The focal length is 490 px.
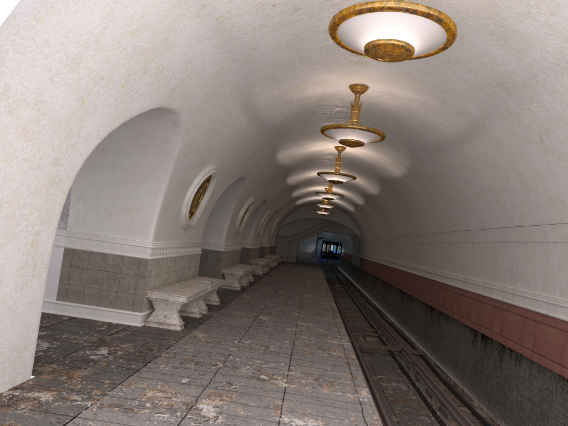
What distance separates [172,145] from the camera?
21.9ft

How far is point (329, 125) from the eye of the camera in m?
7.27

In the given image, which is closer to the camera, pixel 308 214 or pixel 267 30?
pixel 267 30

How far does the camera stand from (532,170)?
6.47 metres

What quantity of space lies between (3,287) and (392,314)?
1632 centimetres

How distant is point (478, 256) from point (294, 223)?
2324 centimetres

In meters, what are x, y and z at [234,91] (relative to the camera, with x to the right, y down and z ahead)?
(-0.66, -1.62, 6.57)

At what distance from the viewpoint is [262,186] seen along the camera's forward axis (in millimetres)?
14730

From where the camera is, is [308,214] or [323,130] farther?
[308,214]

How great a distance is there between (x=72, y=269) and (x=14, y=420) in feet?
13.0

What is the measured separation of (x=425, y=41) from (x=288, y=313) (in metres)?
7.37

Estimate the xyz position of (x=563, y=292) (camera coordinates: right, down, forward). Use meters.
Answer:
(3.58, 1.01, 6.30)

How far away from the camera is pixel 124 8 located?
12.0ft

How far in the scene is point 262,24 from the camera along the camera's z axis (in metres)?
5.11

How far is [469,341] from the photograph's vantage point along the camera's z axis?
9849mm

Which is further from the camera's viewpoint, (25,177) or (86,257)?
(86,257)

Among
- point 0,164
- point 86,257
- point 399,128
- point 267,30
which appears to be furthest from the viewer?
point 399,128

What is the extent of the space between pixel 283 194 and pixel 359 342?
8317 millimetres

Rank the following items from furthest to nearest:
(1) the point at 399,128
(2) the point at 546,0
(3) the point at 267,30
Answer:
1. (1) the point at 399,128
2. (3) the point at 267,30
3. (2) the point at 546,0

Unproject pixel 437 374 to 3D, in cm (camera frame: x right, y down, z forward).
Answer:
(335, 351, 1070)

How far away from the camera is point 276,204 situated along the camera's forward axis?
21433 mm

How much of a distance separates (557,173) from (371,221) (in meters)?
17.5

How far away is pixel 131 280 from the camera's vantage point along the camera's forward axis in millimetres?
7141
